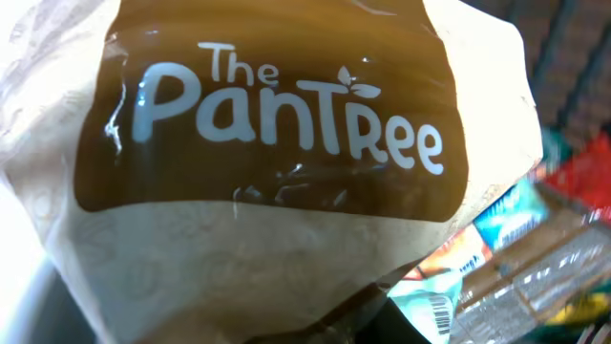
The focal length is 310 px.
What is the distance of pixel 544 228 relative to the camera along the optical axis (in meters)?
0.237

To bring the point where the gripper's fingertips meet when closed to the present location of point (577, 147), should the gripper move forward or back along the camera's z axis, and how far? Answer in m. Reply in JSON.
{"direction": "forward", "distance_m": 0.169}

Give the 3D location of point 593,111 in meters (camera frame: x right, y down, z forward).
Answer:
(0.240, -0.052, 0.258)

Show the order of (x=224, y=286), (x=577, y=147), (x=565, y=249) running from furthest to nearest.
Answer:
(x=577, y=147) → (x=565, y=249) → (x=224, y=286)

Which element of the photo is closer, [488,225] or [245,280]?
[245,280]

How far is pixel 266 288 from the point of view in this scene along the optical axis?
6.0cm

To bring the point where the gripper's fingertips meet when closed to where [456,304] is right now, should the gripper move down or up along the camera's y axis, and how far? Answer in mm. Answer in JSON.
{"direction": "down", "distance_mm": 65}

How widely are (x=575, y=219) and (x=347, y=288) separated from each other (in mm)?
260

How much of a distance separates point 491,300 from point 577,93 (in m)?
0.188

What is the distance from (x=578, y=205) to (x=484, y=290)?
0.323 ft

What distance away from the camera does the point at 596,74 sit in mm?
242

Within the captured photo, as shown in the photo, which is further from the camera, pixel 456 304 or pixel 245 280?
pixel 456 304

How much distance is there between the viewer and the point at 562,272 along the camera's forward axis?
8.90 inches

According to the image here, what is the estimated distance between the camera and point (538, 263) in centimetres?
23.0

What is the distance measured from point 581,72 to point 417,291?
8.70 inches

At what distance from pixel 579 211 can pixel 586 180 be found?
0.029 meters

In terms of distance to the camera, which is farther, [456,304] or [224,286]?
[456,304]

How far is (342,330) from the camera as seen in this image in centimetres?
6.3

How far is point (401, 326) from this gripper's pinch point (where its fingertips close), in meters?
0.041

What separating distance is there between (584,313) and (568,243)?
6.0cm

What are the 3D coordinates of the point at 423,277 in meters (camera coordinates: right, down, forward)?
(0.085, 0.076, 0.226)

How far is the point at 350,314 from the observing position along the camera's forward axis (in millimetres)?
63

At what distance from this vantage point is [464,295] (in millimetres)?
236

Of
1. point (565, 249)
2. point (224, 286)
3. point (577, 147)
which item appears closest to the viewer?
point (224, 286)

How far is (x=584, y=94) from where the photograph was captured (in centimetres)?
25.5

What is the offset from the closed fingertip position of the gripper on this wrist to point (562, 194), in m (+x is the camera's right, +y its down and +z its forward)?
(0.205, -0.016, 0.150)

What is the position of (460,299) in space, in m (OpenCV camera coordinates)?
(0.117, 0.097, 0.235)
